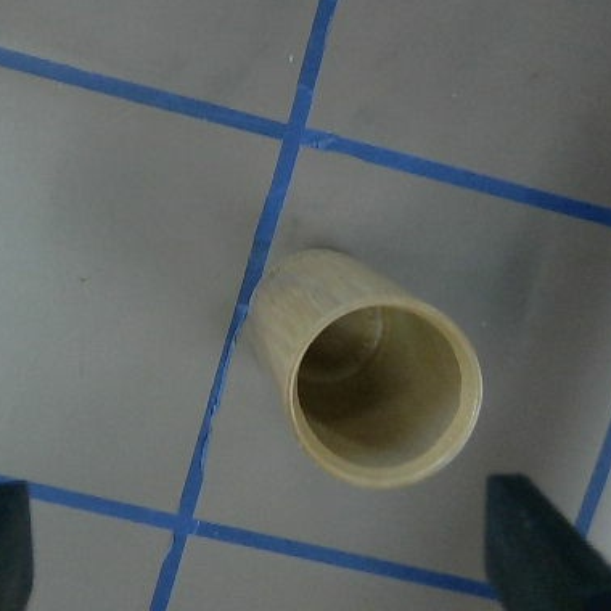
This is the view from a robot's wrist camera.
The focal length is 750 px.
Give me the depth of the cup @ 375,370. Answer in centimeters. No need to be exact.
Approximately 40 cm

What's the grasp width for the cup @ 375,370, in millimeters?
Approximately 77 mm

